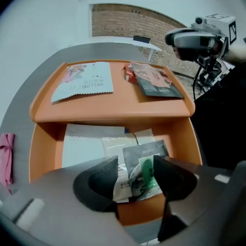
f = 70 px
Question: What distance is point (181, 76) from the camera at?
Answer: Approx. 146.7 cm

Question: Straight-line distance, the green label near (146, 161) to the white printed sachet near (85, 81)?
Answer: Approx. 14.6 cm

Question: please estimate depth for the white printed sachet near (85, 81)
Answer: Approx. 9.4 cm

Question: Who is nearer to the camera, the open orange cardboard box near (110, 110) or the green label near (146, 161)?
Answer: The open orange cardboard box

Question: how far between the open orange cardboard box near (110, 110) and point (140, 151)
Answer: Approx. 7.7 cm

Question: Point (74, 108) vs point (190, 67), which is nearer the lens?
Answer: Point (74, 108)

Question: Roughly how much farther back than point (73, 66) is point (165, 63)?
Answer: Approx. 129.2 cm

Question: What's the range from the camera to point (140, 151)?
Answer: Approx. 11.3 cm

